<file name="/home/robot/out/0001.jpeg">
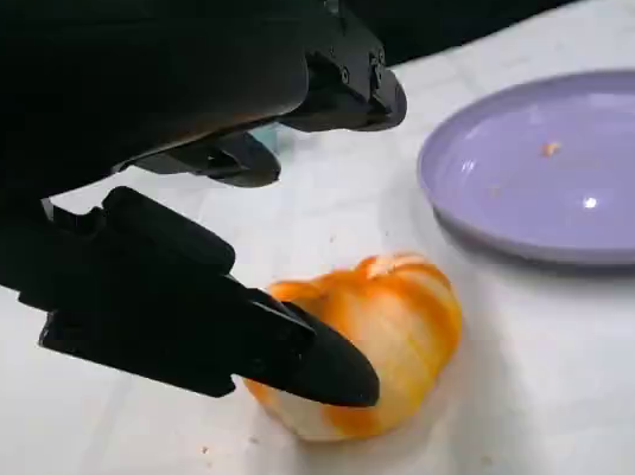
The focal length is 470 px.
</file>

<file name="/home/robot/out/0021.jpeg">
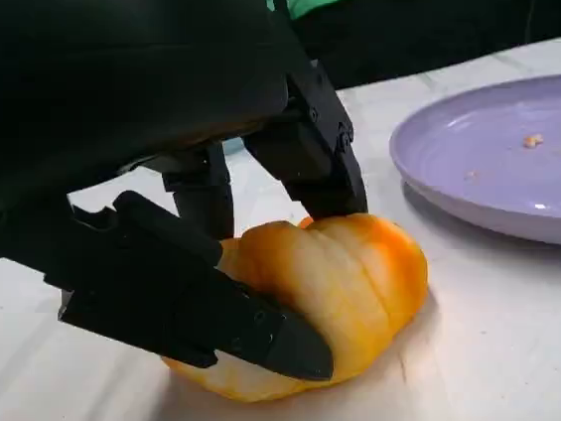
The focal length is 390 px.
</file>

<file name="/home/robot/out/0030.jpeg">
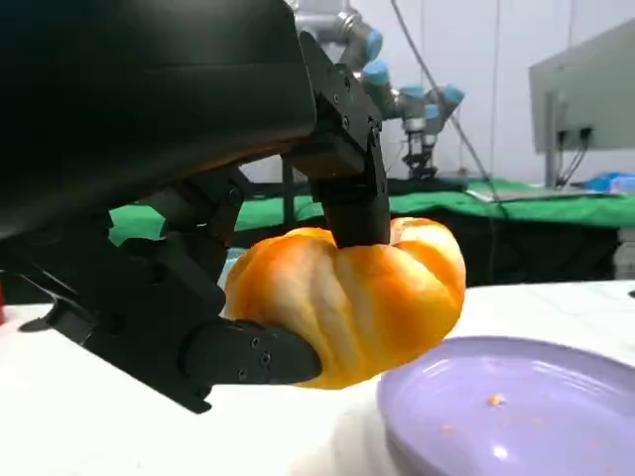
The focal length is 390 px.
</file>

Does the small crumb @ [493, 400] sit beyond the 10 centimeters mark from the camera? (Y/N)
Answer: Y
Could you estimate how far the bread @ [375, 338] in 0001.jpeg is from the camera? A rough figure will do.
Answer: 18 centimeters
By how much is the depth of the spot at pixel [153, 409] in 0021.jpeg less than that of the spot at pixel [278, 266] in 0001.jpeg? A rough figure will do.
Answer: 17 centimeters
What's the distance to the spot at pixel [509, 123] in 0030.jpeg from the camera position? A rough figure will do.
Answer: 204 centimeters
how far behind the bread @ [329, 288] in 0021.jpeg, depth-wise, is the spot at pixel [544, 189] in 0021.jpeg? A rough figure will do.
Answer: 8 centimeters
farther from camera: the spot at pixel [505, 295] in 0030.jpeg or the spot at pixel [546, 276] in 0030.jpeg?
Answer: The spot at pixel [546, 276] in 0030.jpeg
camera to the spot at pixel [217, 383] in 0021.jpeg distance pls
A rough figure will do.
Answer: 13 centimeters
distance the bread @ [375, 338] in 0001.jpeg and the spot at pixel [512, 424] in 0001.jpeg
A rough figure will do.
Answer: 7 centimeters
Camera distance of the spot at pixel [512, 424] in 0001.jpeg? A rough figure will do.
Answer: 18 centimeters
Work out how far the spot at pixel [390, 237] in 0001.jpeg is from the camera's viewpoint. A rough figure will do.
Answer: 30 centimeters
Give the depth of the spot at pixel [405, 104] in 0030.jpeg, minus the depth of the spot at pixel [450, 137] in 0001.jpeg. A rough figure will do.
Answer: 95 centimeters
